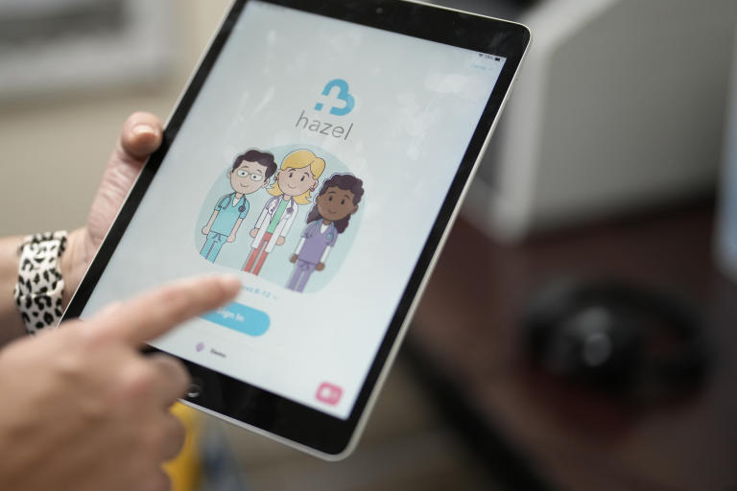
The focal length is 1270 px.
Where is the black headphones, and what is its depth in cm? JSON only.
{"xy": [616, 337], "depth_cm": 97.1}
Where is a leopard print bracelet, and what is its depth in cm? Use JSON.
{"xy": [40, 280], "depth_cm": 74.7}
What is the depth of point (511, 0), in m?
1.181
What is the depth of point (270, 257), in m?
0.686
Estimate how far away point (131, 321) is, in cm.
57.2
